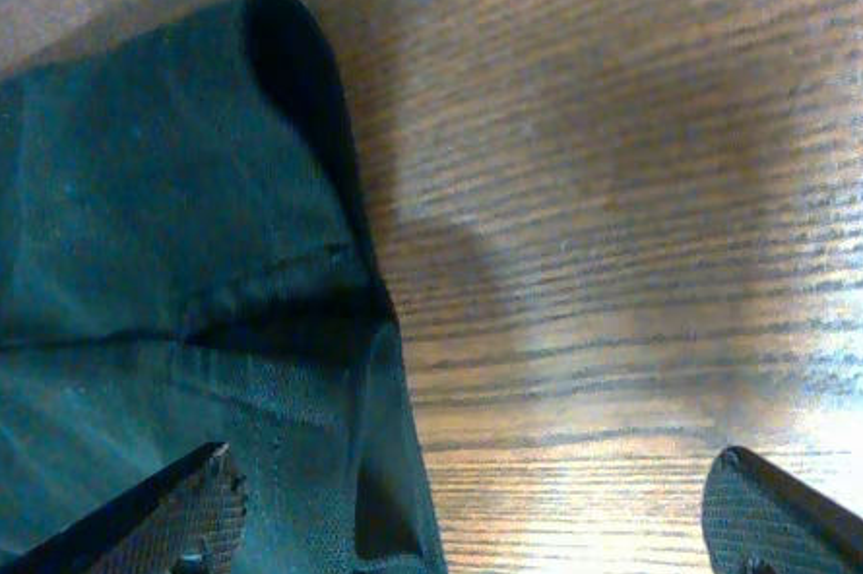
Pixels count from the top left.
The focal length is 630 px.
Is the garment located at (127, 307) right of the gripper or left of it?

left

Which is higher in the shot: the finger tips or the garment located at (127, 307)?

the garment located at (127, 307)

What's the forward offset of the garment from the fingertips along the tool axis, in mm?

65

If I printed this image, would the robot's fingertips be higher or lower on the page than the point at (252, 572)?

higher

